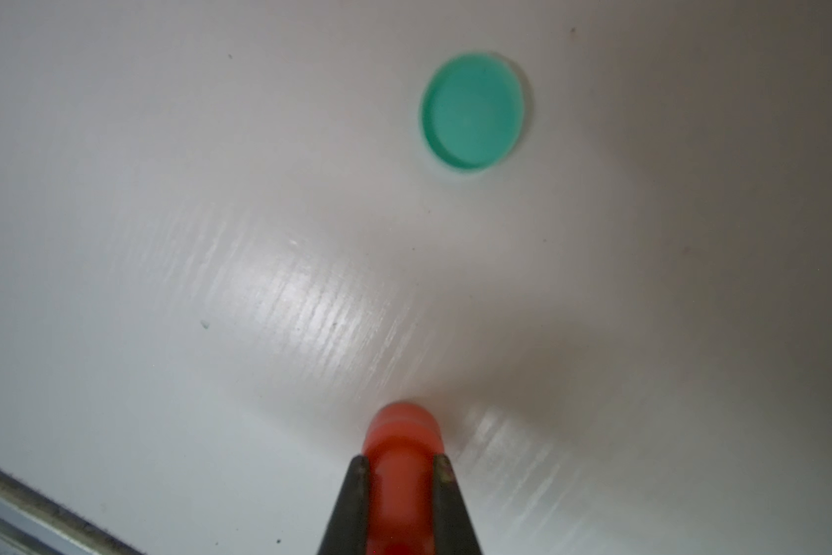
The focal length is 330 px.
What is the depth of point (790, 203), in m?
0.089
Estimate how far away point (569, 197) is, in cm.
9.2
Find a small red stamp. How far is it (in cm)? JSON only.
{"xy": [401, 489], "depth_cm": 7.7}
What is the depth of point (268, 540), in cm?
12.3
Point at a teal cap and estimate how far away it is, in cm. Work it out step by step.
Location: (474, 110)
Edges: (422, 133), (523, 90)
Size in pixels = √((523 - 422)² + (133 - 90)²) = 110 px
Real size ≈ 2.8 cm
Distance from the camera = focal length · real size / size in pixels = 330 · 2.8 / 110 = 8.4 cm
